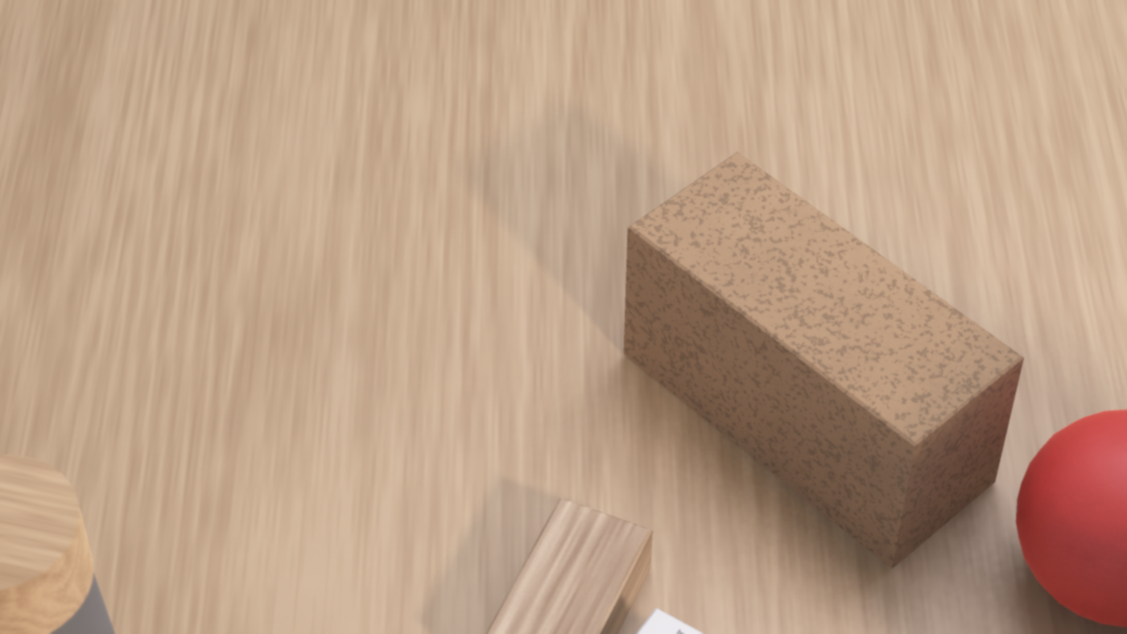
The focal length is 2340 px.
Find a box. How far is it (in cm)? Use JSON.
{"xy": [818, 356], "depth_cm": 66.1}
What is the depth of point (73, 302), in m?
0.755
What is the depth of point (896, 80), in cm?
82.4
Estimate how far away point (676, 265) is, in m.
0.686
